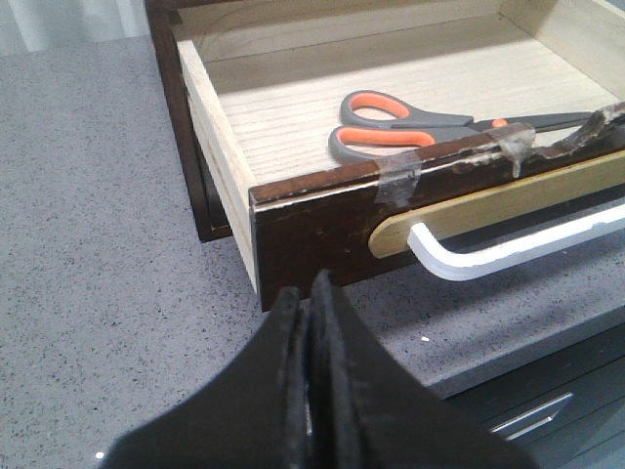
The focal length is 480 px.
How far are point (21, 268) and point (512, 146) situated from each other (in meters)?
0.381

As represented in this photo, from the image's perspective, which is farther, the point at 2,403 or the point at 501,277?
the point at 501,277

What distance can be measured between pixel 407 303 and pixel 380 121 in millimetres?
142

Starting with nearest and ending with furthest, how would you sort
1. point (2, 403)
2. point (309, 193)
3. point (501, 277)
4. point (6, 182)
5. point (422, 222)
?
point (309, 193) → point (422, 222) → point (2, 403) → point (501, 277) → point (6, 182)

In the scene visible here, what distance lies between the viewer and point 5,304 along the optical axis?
0.370 metres

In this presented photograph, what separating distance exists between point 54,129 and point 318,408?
1.784 ft

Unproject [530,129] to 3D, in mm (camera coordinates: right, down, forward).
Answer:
(101, -39, 224)

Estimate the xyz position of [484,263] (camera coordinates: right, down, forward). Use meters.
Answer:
(0.077, 0.023, 0.216)

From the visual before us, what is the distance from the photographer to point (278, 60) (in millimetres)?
390

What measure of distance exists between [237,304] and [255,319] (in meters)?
0.020

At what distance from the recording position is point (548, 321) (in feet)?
1.183

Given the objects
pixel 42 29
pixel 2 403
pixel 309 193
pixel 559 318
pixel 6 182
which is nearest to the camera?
pixel 309 193

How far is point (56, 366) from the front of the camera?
13.13 inches

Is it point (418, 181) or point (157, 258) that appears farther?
point (157, 258)

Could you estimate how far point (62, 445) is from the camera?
0.971 ft

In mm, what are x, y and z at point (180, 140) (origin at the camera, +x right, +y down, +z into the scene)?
(-96, -52, 345)

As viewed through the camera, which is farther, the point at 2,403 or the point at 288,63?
the point at 288,63

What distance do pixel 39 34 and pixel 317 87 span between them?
1.651 feet

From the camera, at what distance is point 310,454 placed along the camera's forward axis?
0.278 feet

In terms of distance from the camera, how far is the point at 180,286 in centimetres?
38.2

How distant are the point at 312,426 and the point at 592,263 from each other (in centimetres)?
38.1

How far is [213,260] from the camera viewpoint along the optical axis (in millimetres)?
401

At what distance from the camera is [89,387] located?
32.3 centimetres
